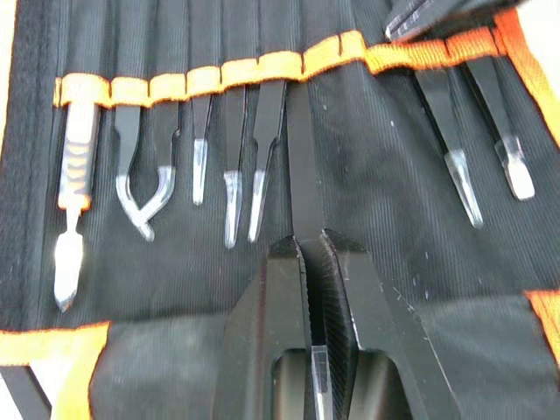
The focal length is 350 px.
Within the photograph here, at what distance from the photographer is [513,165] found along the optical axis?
11.2 cm

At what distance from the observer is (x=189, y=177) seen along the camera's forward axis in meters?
0.123

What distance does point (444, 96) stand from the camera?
12.2 cm

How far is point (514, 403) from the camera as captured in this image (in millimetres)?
91

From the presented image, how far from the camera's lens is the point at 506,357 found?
93 millimetres

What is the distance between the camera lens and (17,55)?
0.142 metres

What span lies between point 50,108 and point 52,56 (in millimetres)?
25

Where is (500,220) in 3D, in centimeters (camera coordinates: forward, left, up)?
(11.0, -7.1, -0.4)

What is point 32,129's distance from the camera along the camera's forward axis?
13.3cm

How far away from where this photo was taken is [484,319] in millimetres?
94

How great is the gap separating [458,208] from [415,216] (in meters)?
0.018

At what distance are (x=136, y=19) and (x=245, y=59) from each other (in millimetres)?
50

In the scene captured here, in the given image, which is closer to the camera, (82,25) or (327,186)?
(327,186)

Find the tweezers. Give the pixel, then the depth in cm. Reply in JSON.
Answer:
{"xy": [300, 165], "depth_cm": 11.4}

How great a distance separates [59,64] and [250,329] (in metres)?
0.137

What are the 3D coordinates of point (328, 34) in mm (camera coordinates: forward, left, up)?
(129, -18, 66)

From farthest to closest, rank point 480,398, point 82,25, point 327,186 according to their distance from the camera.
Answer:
point 82,25
point 327,186
point 480,398

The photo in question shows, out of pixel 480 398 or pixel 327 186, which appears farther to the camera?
pixel 327 186
